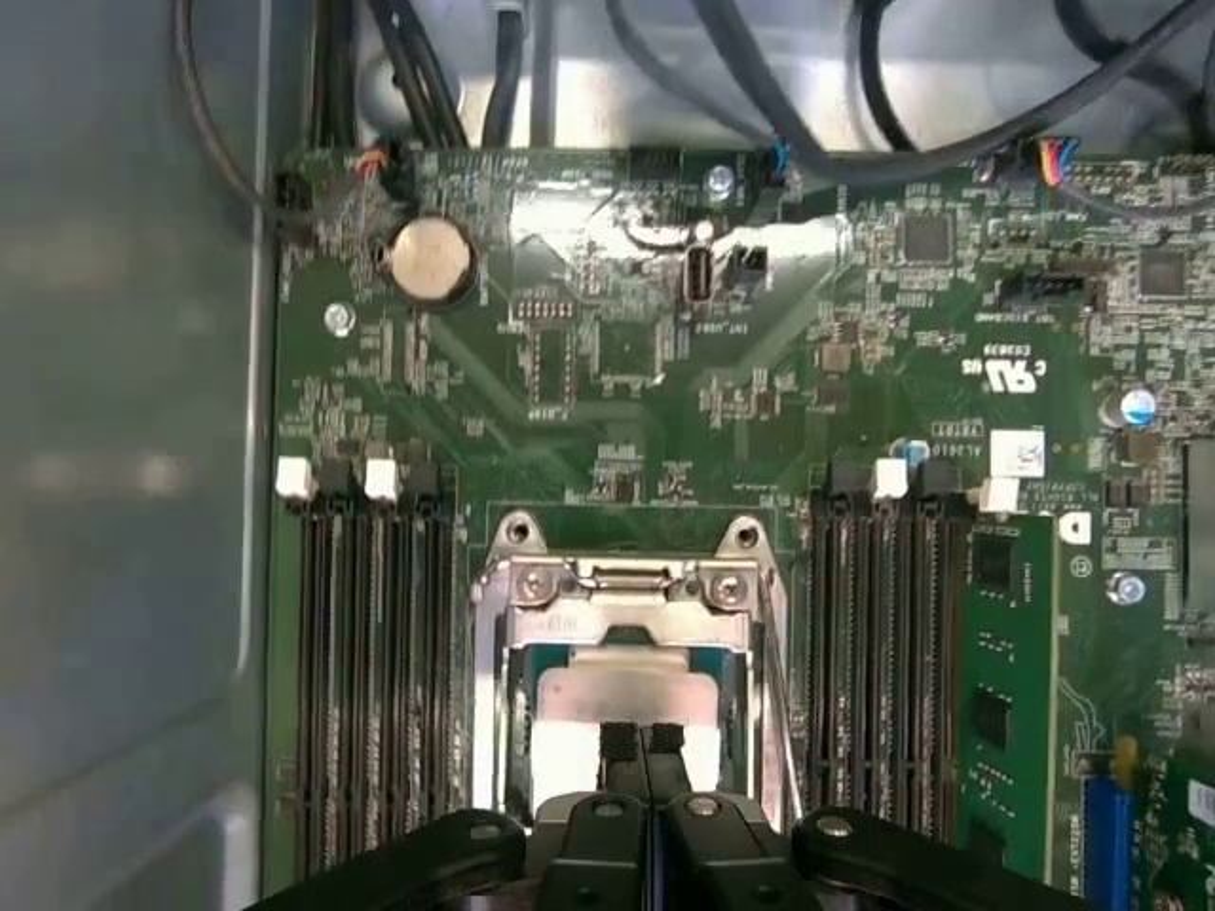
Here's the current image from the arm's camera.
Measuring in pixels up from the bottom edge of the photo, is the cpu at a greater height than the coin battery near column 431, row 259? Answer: No.
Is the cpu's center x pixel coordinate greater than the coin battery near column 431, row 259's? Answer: Yes.
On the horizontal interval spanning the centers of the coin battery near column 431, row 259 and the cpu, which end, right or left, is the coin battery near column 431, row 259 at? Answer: Left.
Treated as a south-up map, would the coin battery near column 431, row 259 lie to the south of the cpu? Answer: Yes.
